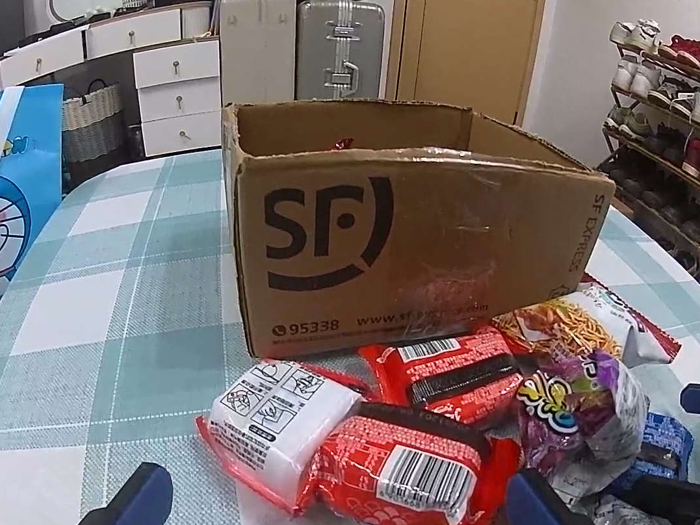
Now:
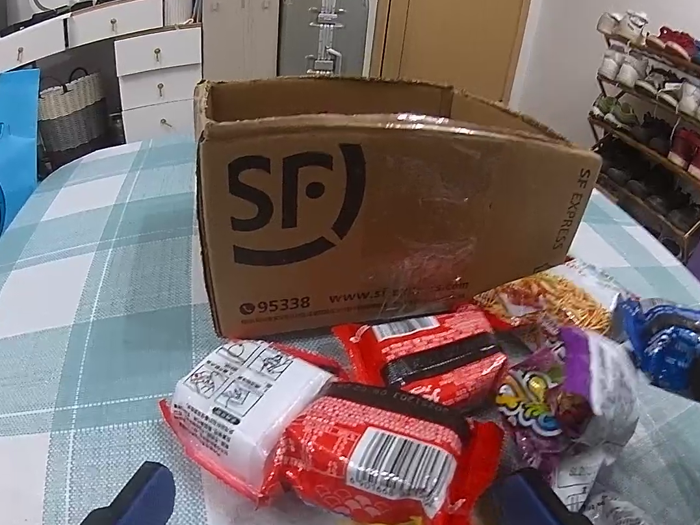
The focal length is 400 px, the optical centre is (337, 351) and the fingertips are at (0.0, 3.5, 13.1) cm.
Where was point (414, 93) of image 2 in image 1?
[435, 118]
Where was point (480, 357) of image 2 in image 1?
[499, 378]
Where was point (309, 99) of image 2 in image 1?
[334, 123]
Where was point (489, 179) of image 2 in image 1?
[509, 208]
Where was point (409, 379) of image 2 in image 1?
[432, 399]
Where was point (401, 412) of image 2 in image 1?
[426, 430]
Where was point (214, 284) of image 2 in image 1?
[249, 308]
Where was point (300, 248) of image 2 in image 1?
[331, 275]
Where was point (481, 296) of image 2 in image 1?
[499, 318]
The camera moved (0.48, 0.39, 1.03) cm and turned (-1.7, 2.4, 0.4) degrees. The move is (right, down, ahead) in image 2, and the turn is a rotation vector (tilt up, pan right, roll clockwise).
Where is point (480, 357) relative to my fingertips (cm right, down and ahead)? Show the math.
In image 1: (499, 378)
Lens distortion: small
With the camera's turn undone = (499, 378) rotated by (1.7, -2.4, -0.4) degrees = (480, 365)
Disparity in y = 365 - 357 = 8 px, too small to triangulate
Depth by eye ≈ 16.4 cm
Right of the camera ≈ 6.1 cm
Down from the camera ≈ 0.3 cm
From the fingertips = (right, down, depth) - fingertips = (6.1, 0.3, 16.4) - (0.0, 3.5, 13.1) = (6.1, -3.2, 3.3) cm
Would closing now pinch that exact spot? no
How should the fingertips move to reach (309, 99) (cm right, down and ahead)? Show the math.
In image 1: (334, 123)
Lens distortion: too large to triangulate
Depth by eye ≈ 23.5 cm
Right of the camera ≈ -1.9 cm
Down from the camera ≈ -17.3 cm
From the fingertips = (right, down, depth) - fingertips = (-1.9, -17.3, 23.5) - (0.0, 3.5, 13.1) = (-1.9, -20.8, 10.4) cm
Would closing now pinch that exact spot? no
